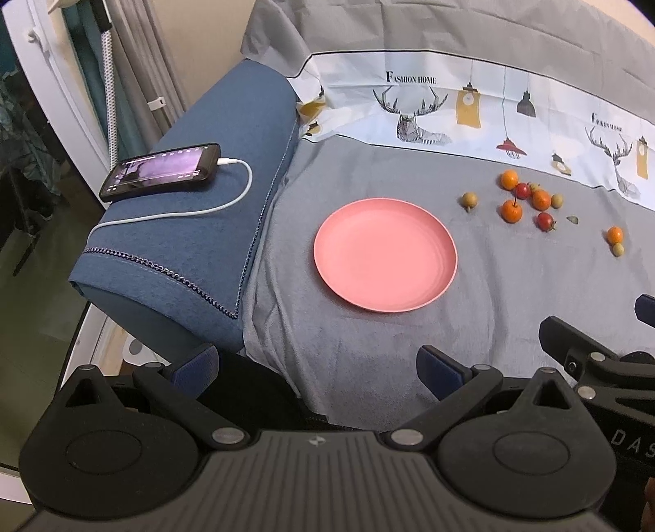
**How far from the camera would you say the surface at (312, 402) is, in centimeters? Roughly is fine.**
Approximately 33 centimeters

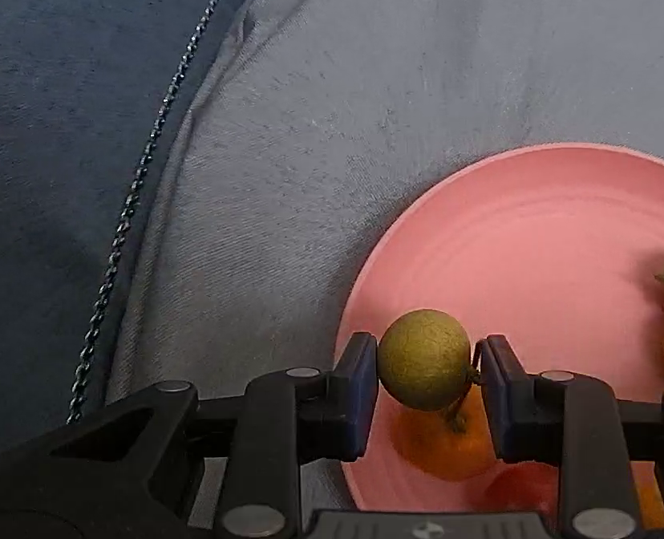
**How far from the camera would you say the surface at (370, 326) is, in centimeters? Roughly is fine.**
Approximately 21 centimeters

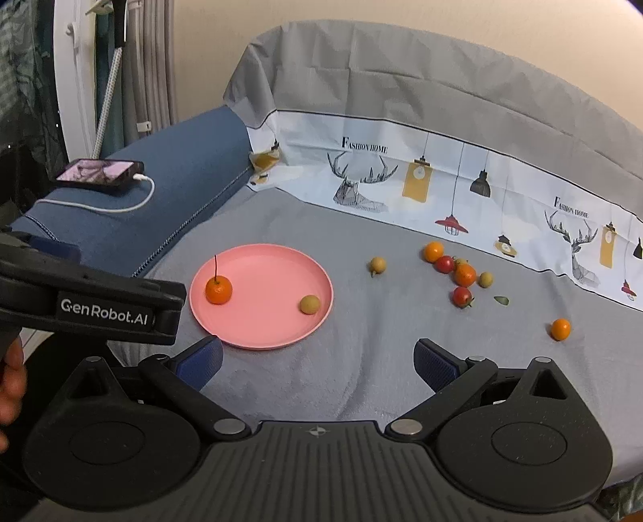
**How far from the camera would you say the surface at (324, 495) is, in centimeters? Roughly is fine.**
Approximately 4 centimeters

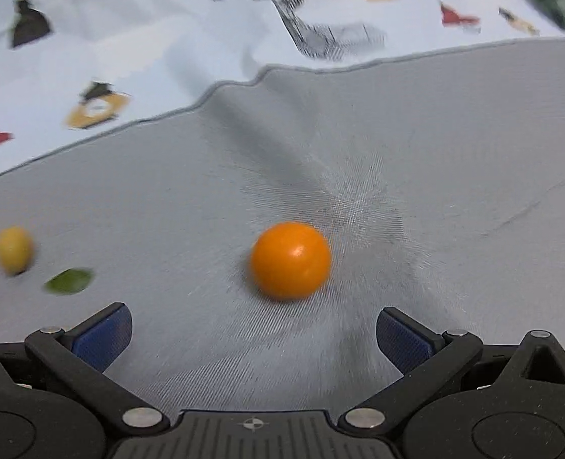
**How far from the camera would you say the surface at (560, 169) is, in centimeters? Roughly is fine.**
Approximately 25 centimeters

